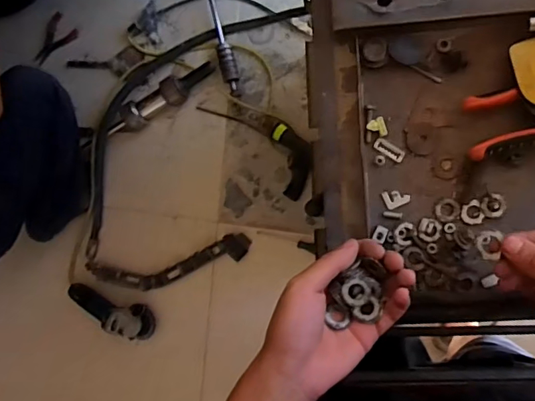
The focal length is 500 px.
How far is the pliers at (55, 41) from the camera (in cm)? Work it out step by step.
Edge pixels: (37, 65), (75, 27)
Physical span parallel to the image plane ≈ 15.2 cm
Apparent span = √((75 − 37)² + (65 − 27)²) = 54 px
Distance from the camera = focal length × physical span ÷ apparent span = 500 × 15.2 ÷ 54 = 140.7 cm
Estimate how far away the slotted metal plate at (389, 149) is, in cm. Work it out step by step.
Edge pixels: (374, 141), (403, 159)
Physical span parallel to the image plane ≈ 3.2 cm
Apparent span = √((403 − 374)² + (159 − 141)²) = 34 px
Distance from the camera = focal length × physical span ÷ apparent span = 500 × 3.2 ÷ 34 = 47.1 cm
